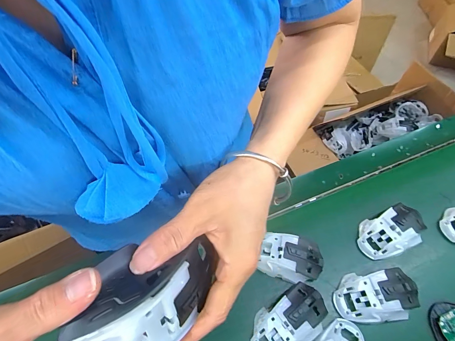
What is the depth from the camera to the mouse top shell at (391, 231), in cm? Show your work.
Edge pixels: (358, 247), (421, 215)
Actual span across the view ≈ 11.2 cm
Span in pixels = sqrt((421 - 358)^2 + (247 - 215)^2) = 71 px
Focal length ≈ 270 px
Distance from the camera = focal length * actual span / span in pixels = 270 * 11.2 / 71 = 42.6 cm
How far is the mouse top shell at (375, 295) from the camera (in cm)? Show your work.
Edge pixels: (332, 301), (418, 290)
Actual span across the view ≈ 12.2 cm
Span in pixels = sqrt((418 - 332)^2 + (301 - 290)^2) = 87 px
Distance from the camera = focal length * actual span / span in pixels = 270 * 12.2 / 87 = 37.9 cm
